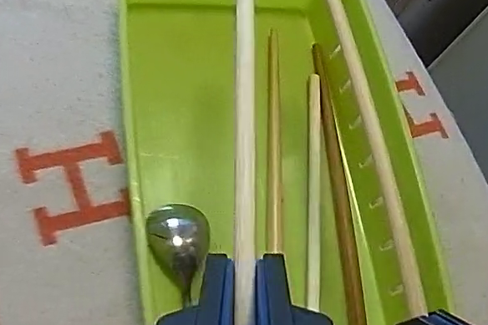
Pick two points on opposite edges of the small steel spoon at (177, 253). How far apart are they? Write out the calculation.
True size: about 3.4 cm
Edge pixels: (177, 204), (177, 286)
Apparent size = 286 - 204 = 82 px
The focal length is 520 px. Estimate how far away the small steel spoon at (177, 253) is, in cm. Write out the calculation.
Distance = focal length * true size / apparent size = 520 * 3.4 / 82 = 21.6 cm
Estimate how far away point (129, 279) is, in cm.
20.2
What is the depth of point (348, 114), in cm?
25.1
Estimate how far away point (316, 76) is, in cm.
26.2
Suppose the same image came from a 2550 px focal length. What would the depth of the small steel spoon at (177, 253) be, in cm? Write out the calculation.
Distance = focal length * true size / apparent size = 2550 * 3.4 / 82 = 105.7 cm
